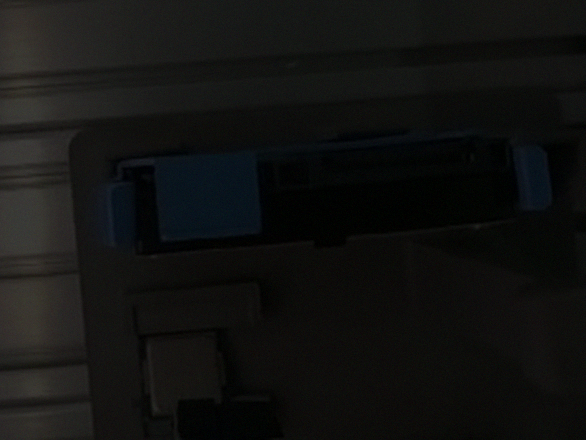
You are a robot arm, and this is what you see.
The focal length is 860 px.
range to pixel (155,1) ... 0.366 m.
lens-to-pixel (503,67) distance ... 0.396 m.
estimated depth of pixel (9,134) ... 0.361 m.
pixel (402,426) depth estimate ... 0.393 m.
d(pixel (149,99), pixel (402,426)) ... 0.179 m.
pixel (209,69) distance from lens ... 0.374 m.
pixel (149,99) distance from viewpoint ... 0.370 m.
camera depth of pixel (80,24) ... 0.362 m.
